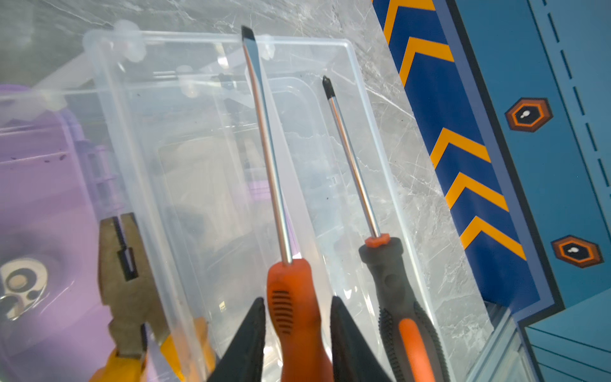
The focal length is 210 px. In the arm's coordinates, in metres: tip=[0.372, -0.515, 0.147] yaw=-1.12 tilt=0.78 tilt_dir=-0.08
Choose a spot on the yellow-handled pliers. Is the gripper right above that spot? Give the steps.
Yellow-handled pliers: pixel (126, 271)
Where the gripper would land: (296, 311)
Offset right in the image: about -0.069 m
Offset up in the image: about 0.016 m
Image right, in the arm's axes = (cos(yaw), sin(yaw)) = (cos(-1.12), sin(-1.12)) = (0.436, -0.900)
Image up, in the arm's axes = (-sin(yaw), cos(yaw)) = (0.900, 0.436)
Move = offset right * image right + offset up * image up = -0.069 * (0.436, -0.900) + 0.016 * (0.900, 0.436) = (-0.016, 0.069) m
Goal = tip + move = (0.372, -0.515) + (-0.016, 0.069) = (0.356, -0.446) m
Distance to move = sqrt((-0.016)^2 + 0.069^2) = 0.071 m
Lined up (within 0.02 m)? 0.071 >= 0.02, so no
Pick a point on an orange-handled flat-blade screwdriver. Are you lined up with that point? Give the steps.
Orange-handled flat-blade screwdriver: pixel (294, 314)
Where the gripper would land: (296, 311)
Offset right in the image: about -0.005 m
Offset up in the image: about 0.003 m
Image right, in the arm's axes = (cos(yaw), sin(yaw)) = (cos(-1.12), sin(-1.12)) = (0.436, -0.900)
Image up, in the arm's axes = (-sin(yaw), cos(yaw)) = (0.900, 0.436)
Move = offset right * image right + offset up * image up = -0.005 * (0.436, -0.900) + 0.003 * (0.900, 0.436) = (0.001, 0.006) m
Goal = tip + move = (0.372, -0.515) + (0.001, 0.006) = (0.373, -0.509) m
Distance to move = sqrt(0.001^2 + 0.006^2) = 0.006 m
Lined up (within 0.02 m)? 0.006 < 0.02, so yes
